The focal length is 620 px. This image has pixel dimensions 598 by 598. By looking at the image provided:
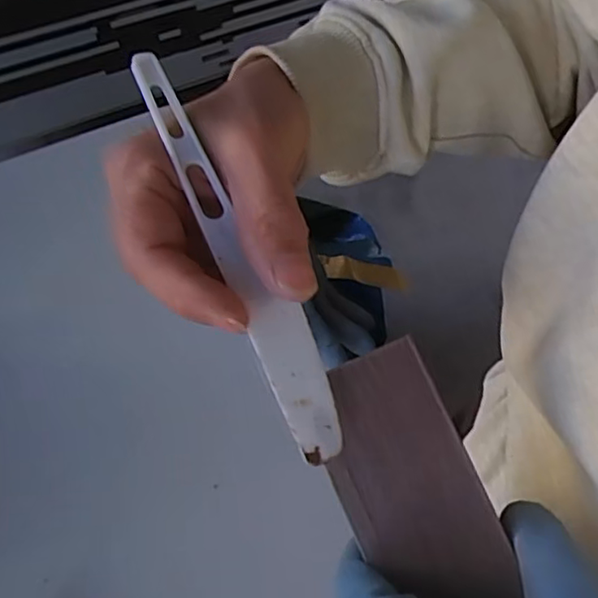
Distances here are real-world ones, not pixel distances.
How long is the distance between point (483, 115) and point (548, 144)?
0.143ft

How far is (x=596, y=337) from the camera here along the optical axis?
0.219 m

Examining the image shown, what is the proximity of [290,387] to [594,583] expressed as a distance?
11.5cm

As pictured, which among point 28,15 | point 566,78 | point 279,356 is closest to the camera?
point 279,356

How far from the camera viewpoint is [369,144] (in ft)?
0.958

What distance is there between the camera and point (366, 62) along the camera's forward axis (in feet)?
0.913

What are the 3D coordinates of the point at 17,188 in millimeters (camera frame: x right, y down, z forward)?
(-292, -115, 639)

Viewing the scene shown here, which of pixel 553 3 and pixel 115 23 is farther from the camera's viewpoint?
pixel 115 23

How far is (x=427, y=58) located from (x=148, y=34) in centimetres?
155.0

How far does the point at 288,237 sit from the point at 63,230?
0.475m

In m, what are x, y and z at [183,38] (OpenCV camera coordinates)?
(-0.316, -0.711, 1.680)

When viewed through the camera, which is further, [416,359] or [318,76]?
[318,76]

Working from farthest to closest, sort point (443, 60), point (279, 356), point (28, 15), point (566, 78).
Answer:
1. point (28, 15)
2. point (566, 78)
3. point (443, 60)
4. point (279, 356)

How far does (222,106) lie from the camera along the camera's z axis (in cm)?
23.0

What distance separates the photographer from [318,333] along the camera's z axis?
53.9 cm

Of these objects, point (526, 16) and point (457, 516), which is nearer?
point (457, 516)

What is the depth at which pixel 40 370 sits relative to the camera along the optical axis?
0.559 metres

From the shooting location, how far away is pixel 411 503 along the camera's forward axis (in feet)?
0.722

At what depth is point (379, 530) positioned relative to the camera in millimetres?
219

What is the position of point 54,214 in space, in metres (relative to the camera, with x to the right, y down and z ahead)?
(-0.251, -0.086, 0.630)

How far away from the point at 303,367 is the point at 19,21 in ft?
5.244

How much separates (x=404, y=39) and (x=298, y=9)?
5.488ft

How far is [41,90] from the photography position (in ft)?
5.243
